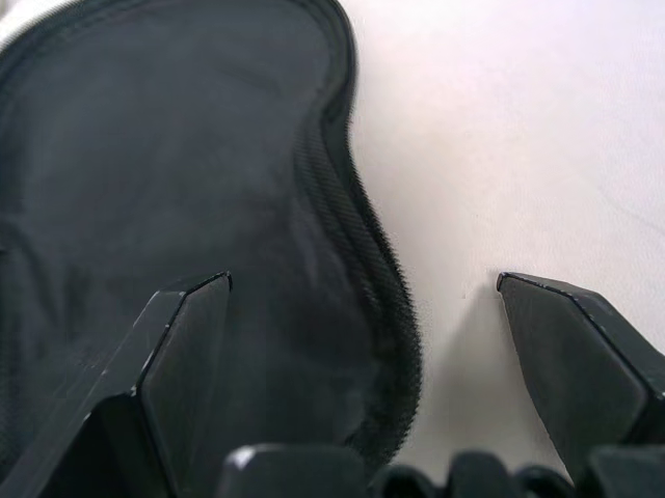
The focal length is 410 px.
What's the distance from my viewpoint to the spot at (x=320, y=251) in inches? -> 4.5 inches.
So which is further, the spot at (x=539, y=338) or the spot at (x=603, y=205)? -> The spot at (x=603, y=205).
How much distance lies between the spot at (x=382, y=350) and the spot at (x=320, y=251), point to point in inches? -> 1.3 inches.
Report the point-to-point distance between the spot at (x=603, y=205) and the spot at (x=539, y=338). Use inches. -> 2.1 inches.
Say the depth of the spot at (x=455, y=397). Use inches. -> 3.9 inches.
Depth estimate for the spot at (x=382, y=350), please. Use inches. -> 3.9 inches.
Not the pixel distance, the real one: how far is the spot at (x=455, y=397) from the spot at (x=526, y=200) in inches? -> 2.4 inches.
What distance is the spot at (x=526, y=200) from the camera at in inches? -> 4.7 inches.
